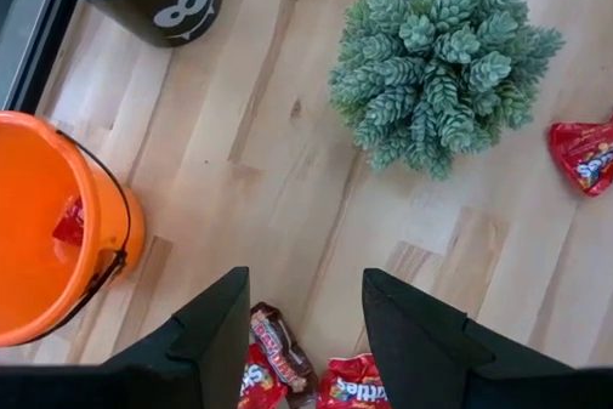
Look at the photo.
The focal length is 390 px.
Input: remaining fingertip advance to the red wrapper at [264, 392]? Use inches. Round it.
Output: ~7 inches
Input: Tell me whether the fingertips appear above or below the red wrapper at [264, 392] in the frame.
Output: above
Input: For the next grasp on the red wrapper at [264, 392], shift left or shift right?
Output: left
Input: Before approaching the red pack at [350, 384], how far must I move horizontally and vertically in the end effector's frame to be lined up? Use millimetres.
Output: right by 56 millimetres and down by 192 millimetres
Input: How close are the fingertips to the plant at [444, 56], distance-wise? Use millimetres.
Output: ~195 millimetres
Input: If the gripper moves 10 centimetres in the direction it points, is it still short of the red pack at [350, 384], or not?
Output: yes
